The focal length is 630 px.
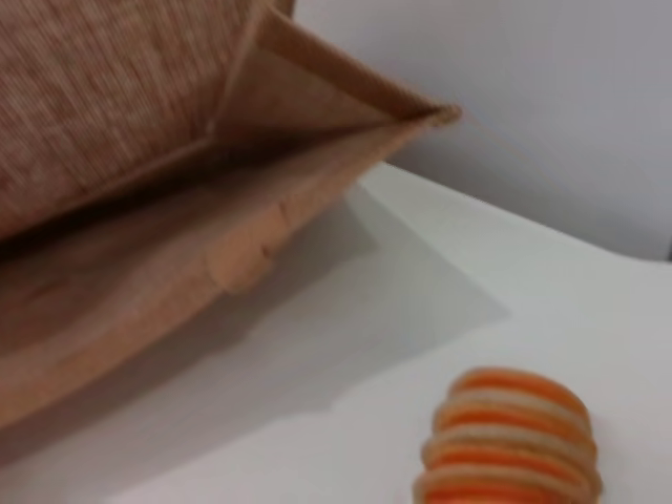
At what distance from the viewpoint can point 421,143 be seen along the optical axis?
19.48 inches

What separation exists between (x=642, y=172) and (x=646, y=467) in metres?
0.178

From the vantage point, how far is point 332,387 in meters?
0.312

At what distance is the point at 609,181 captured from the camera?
0.385m

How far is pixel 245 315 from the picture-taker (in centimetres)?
36.4

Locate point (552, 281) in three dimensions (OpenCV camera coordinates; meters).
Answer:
(0.118, 0.016, 0.359)

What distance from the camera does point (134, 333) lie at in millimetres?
292

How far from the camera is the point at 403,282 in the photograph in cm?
37.2

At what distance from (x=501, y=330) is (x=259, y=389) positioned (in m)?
0.128

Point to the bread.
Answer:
(509, 446)

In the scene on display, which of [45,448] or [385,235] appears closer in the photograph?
[45,448]

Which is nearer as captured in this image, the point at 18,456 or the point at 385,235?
the point at 18,456

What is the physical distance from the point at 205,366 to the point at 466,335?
0.451 ft

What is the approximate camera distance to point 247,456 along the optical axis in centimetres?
28.5

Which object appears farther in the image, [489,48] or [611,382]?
[489,48]

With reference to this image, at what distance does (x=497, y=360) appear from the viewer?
1.032 ft

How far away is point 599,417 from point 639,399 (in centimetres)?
2.2

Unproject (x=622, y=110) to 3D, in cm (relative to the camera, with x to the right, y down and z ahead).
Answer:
(15.6, -8.0, 35.9)
